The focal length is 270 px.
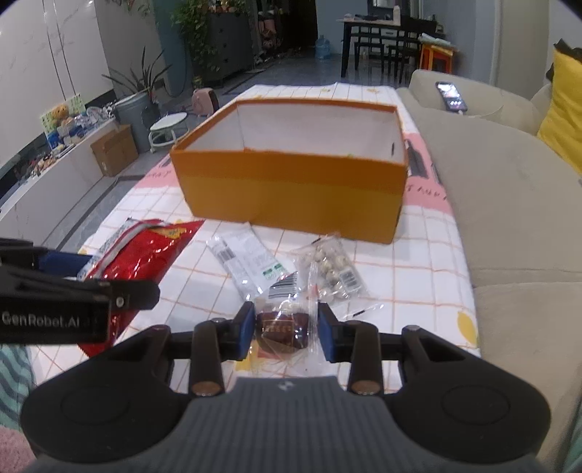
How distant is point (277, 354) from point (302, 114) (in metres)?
0.425

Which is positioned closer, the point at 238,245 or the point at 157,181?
the point at 238,245

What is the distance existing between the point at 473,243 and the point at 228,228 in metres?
0.355

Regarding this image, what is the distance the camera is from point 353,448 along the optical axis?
37 mm

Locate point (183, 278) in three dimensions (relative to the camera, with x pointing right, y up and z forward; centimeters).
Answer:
(-12.9, -4.1, 31.9)

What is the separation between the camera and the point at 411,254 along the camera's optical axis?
0.314 meters

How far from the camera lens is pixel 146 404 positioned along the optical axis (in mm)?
46

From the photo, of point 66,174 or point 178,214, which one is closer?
point 178,214

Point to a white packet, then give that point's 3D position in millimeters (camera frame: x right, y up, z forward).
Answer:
(247, 260), at (-46, -18, 315)

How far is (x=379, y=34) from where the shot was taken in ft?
8.395

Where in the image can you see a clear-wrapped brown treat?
[282, 328]

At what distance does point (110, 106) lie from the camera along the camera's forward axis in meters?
1.510

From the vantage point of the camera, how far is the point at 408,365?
0.239ft

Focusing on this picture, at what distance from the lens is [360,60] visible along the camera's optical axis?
3.489m

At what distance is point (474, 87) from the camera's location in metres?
0.734

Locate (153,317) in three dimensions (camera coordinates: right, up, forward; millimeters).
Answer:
(-156, -84, 281)

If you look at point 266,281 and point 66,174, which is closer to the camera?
point 266,281

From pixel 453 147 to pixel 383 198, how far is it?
1.346ft

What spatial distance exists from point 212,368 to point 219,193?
0.308 metres
